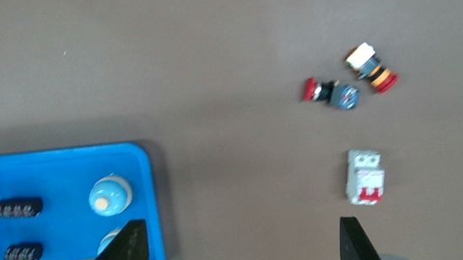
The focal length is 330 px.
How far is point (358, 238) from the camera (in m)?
0.13
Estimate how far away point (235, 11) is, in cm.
51.1
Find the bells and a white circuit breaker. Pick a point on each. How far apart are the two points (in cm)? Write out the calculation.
Bells: pixel (110, 194), depth ≈ 51.4 cm
White circuit breaker: pixel (365, 177), depth ≈ 47.0 cm
Difference in the image plane ≈ 39.3 cm
Depth difference = 51.4 - 47.0 = 4.4 cm
Total distance = √(difference in the image plane² + depth difference²) = √(39.3² + 4.4²) = 39.5 cm
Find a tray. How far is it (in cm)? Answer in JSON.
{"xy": [77, 152], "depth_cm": 51.0}
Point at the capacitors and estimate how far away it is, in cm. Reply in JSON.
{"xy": [16, 208], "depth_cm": 52.9}
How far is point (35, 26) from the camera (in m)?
0.52
